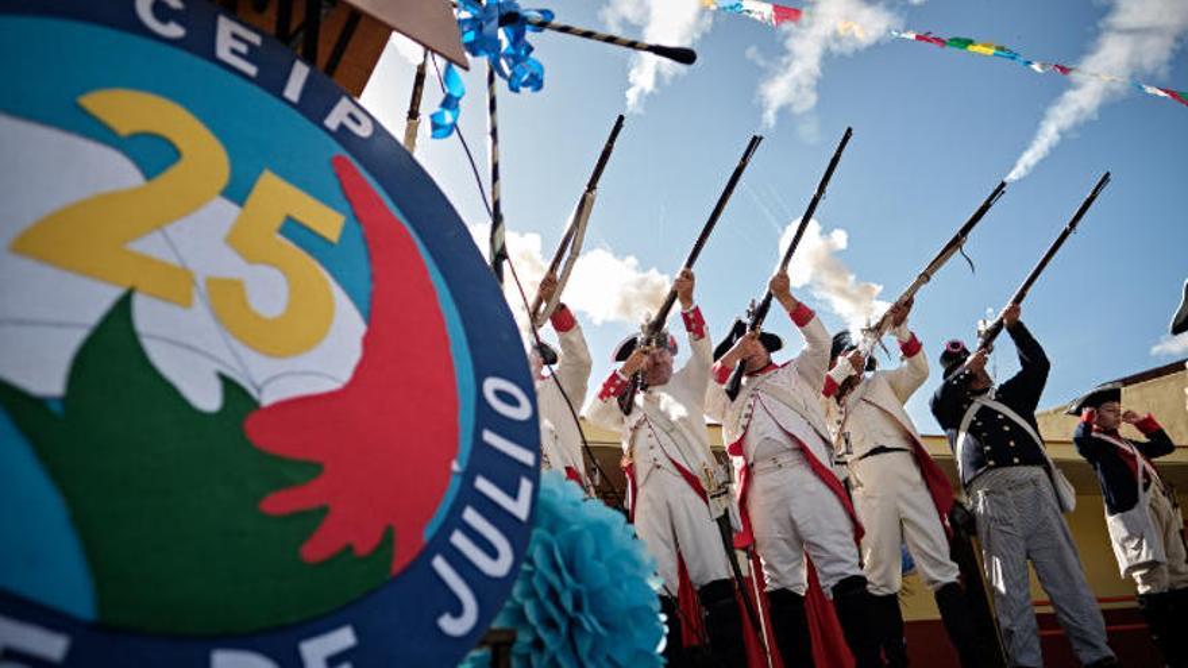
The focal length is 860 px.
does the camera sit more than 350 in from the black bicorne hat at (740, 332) No
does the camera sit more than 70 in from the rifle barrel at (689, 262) Yes
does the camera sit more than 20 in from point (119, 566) Yes
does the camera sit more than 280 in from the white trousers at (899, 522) No
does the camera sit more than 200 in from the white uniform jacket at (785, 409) No
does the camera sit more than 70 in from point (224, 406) No
